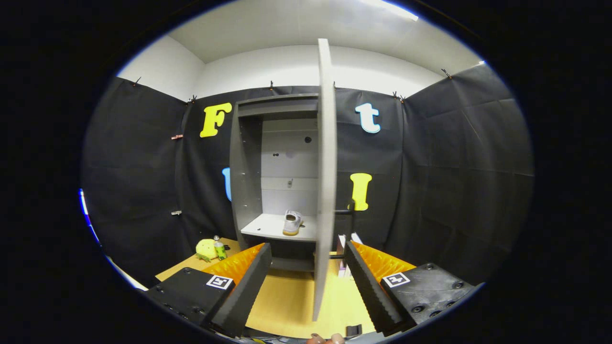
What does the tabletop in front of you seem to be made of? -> It seems to be made of light-coloured wood.
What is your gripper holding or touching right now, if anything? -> Nothing that can be seen
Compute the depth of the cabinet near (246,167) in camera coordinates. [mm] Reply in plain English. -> About 657mm.
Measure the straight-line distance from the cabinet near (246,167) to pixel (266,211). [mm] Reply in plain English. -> They're about 334mm apart.
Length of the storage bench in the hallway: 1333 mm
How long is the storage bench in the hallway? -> The storage bench in the hallway is 1333 mm long.
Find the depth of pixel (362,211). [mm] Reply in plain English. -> Looks like 1037mm.
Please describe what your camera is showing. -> A fisheye view shows two gripper fingers with orange inner surfaces facing a grey cabinet with its door open and a shoe-like item on a shelf, surrounded by black curtains with colourful letters on them.
